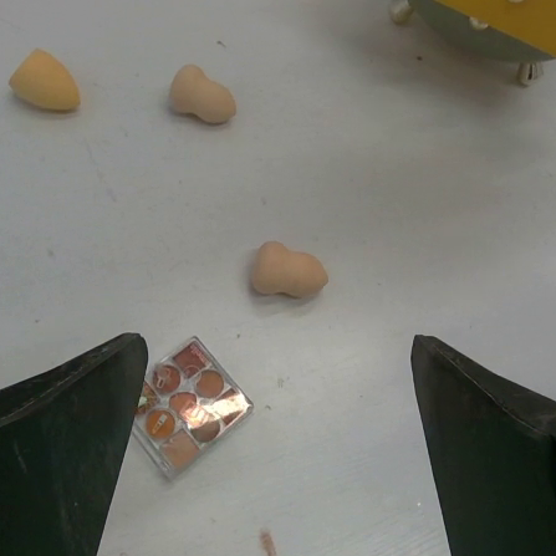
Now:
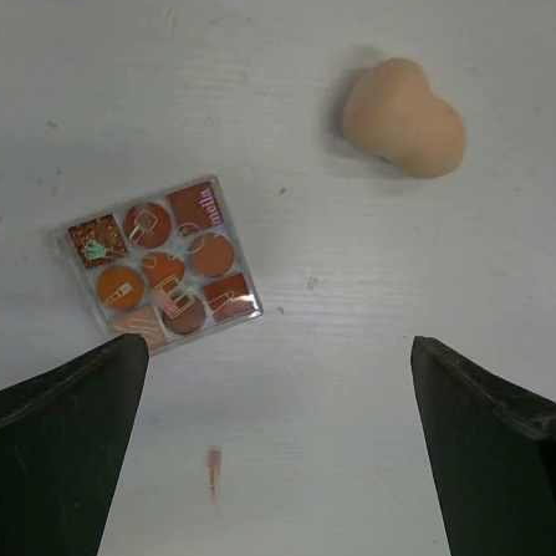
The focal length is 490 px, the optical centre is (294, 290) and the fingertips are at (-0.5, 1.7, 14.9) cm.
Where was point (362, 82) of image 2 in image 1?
[252, 261]
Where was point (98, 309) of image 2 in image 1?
[150, 443]
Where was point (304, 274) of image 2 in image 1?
[273, 379]
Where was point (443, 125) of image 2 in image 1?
[301, 259]
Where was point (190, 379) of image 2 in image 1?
[225, 476]
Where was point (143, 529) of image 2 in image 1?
out of view
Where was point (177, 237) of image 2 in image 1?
[185, 379]
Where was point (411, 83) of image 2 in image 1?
[273, 247]
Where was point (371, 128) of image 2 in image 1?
[262, 275]
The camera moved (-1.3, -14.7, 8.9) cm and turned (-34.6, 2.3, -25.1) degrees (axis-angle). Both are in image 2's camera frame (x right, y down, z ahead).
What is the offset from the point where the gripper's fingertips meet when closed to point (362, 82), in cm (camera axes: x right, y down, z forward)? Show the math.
In image 1: (252, 261)
Lens distortion: small
With the camera's turn undone = (252, 261) rotated by (34.6, -2.3, 25.1) degrees = (317, -109)
Shift in y = -109 - 82 = -191 px
Pixels from centre = -109 - 290 = -399 px
Depth = (focal length * move down - pixels from centre * move ahead) / shift = (490 * (-14.7) - (-399) * 8.9) / (-191) = (-7203 - (-3551.1)) / (-191) = -3651.9 / (-191) = 19.1 cm
Right of the camera = (x - centre x) * depth / focal length = (362 - 294) * 19.1 / 490 = 2.7 cm
Down from the camera = (y - centre y) * depth / focal length = (82 - 290) * 19.1 / 490 = -8.1 cm
Offset = (right, down, depth) - fingertips = (2.7, -8.1, 19.1) - (-0.5, 1.7, 14.9) = (3.2, -9.8, 4.2) cm
Between the fingers? no
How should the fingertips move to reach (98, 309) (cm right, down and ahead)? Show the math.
In image 1: (150, 443)
Lens distortion: small
With the camera's turn undone = (150, 443) rotated by (34.6, -2.3, 25.1) degrees = (136, 61)
Shift in y = 61 - 309 = -248 px
Pixels from centre = 61 - 290 = -229 px
Depth = (focal length * move down - pixels from centre * move ahead) / shift = (490 * (-14.7) - (-229) * 8.9) / (-248) = (-7203 - (-2038.1)) / (-248) = -5164.9 / (-248) = 20.8 cm
Right of the camera = (x - centre x) * depth / focal length = (98 - 294) * 20.8 / 490 = -8.3 cm
Down from the camera = (y - centre y) * depth / focal length = (309 - 290) * 20.8 / 490 = 0.8 cm
Offset = (right, down, depth) - fingertips = (-8.3, 0.8, 20.8) - (-0.5, 1.7, 14.9) = (-7.8, -0.9, 5.9) cm
Between the fingers? no
